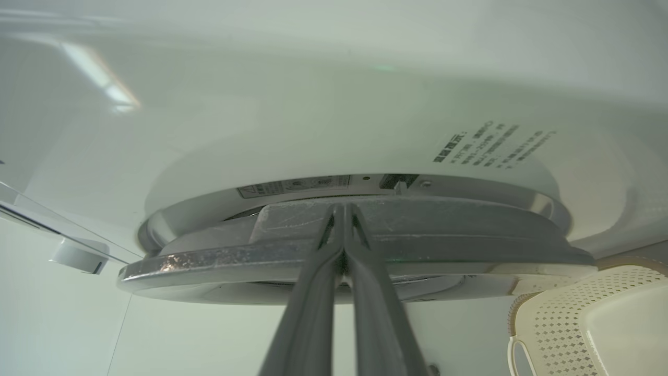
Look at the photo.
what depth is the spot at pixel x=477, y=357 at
0.654 metres from the camera.
